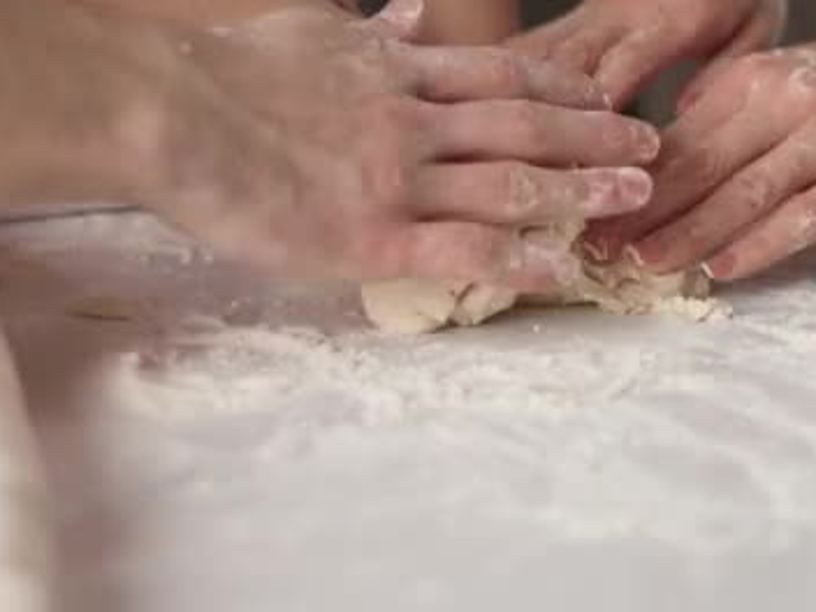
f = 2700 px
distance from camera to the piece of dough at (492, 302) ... 36.9 inches
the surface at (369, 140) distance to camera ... 35.1 inches
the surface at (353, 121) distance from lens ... 35.0 inches
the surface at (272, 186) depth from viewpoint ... 34.1 inches
